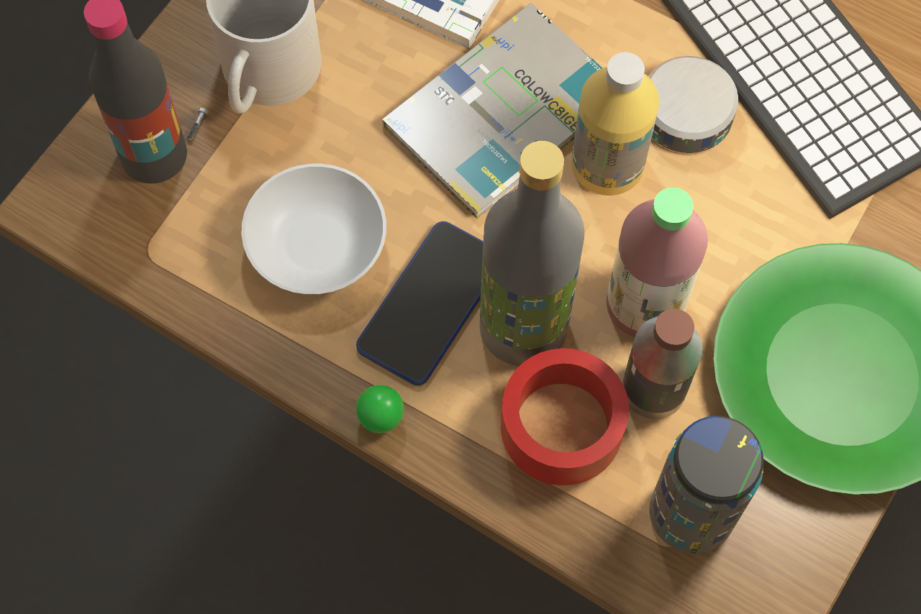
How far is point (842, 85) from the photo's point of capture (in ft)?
4.85

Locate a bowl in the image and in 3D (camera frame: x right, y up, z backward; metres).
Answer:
[314,228], at (-0.128, 0.068, -1.435)

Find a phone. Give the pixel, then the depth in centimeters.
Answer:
(426, 305), 140.2 centimeters

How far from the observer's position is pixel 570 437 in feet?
4.48

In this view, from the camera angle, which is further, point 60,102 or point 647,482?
point 60,102

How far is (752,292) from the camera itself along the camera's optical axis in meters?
1.40

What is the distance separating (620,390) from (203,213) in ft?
1.32

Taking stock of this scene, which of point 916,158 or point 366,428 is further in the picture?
point 916,158

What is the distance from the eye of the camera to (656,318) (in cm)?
129.2

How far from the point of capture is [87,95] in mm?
2535

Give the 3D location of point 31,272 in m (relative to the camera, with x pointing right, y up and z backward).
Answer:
(-0.633, 0.052, -2.418)

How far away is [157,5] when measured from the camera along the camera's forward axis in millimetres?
2599

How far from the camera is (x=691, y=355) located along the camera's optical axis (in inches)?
50.27

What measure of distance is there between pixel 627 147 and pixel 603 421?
23.0cm

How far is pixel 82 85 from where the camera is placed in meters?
2.54

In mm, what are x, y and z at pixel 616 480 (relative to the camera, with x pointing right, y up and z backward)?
(129, -143, -1352)

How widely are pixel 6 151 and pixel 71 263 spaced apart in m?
1.14

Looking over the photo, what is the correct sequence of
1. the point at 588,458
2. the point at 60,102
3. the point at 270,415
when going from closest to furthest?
the point at 588,458
the point at 270,415
the point at 60,102

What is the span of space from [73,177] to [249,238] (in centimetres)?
18.1
